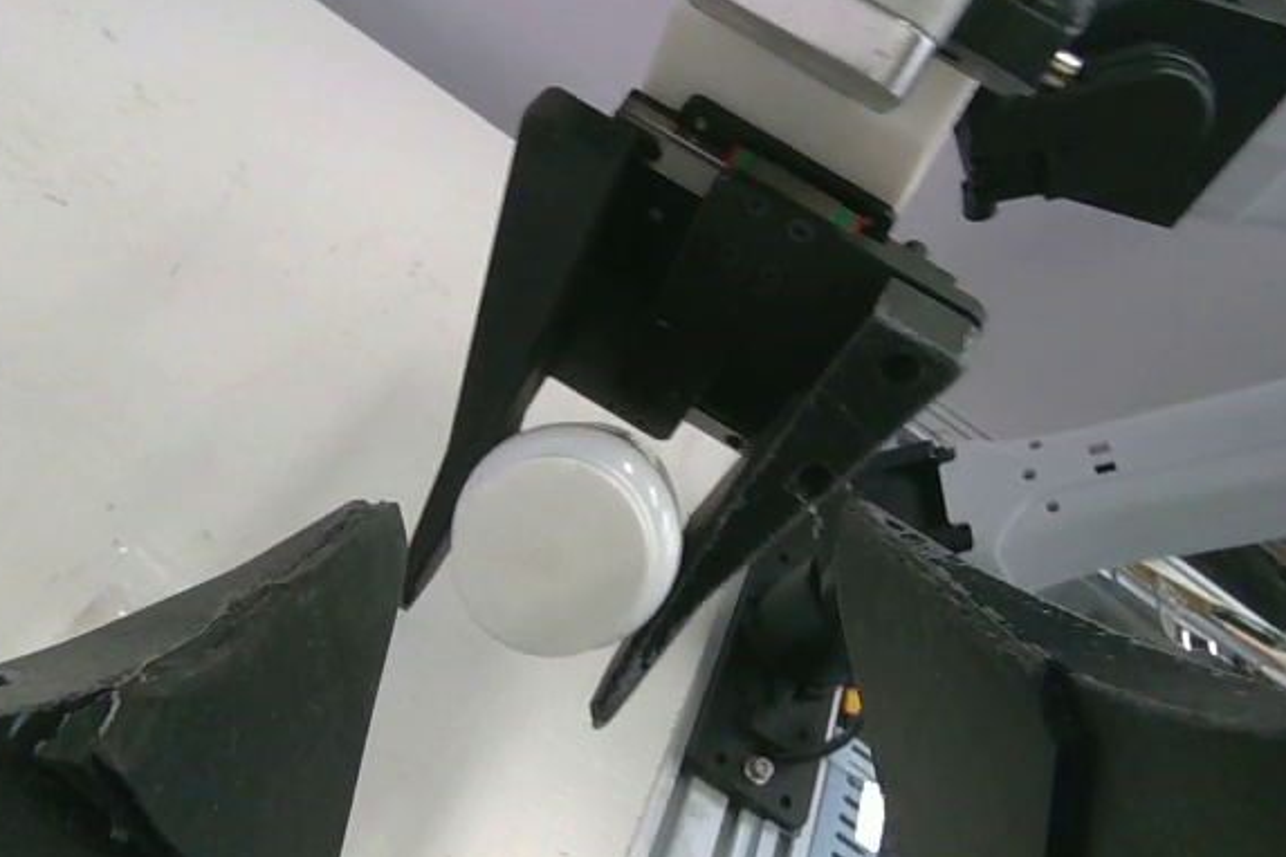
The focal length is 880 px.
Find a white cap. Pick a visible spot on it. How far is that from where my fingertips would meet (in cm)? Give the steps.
Where the fingertips would meet: at (614, 519), depth ~ 14.9 cm
White cap: at (564, 550), depth ~ 17.0 cm
Forward = object depth - fingertip depth = 17.0 - 14.9 = 2.1 cm
Right of the fingertips ~ -1.0 cm
Down from the fingertips ~ 0.9 cm
Straight-line distance = sqrt(forward**2 + right**2 + down**2) = sqrt(2.1**2 + (-1.0)**2 + 0.9**2) = 2.5 cm
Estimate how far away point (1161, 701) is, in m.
0.066
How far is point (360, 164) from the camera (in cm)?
57.0
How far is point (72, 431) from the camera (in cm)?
38.5
